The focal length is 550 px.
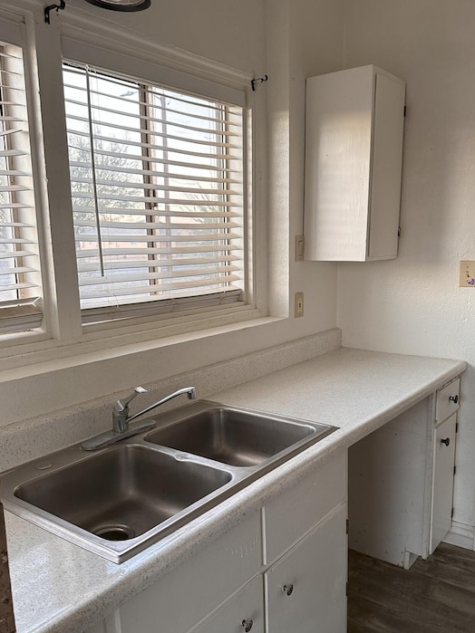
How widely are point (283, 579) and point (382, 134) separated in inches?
69.4

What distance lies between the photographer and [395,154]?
242 centimetres

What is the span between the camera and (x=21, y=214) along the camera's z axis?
1.60 metres

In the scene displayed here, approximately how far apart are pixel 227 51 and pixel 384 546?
219cm

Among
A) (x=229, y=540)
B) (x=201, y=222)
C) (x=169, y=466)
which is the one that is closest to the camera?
(x=229, y=540)

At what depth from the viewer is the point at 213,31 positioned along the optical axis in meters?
2.08

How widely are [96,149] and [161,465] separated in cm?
100

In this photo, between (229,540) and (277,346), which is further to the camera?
(277,346)

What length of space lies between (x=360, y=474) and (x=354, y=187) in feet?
4.15

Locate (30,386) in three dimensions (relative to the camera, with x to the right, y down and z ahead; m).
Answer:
(-0.56, 0.19, 1.48)

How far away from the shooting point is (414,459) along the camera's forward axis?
230cm

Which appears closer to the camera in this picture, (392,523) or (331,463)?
(331,463)

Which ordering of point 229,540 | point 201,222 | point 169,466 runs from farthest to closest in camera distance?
point 201,222 → point 169,466 → point 229,540

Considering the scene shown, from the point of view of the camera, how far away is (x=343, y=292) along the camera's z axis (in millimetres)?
2760

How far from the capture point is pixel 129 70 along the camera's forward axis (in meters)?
1.82

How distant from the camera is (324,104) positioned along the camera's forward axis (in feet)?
7.67

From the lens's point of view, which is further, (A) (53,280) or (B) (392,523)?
(B) (392,523)

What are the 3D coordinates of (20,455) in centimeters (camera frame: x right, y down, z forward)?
(-57, 36, 141)

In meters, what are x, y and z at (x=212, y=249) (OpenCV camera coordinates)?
(-0.10, -0.27, 2.22)

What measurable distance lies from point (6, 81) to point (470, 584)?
2494 mm

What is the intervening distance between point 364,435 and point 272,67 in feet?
5.16

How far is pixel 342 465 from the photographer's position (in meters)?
1.62

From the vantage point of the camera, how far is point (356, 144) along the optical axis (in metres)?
2.26
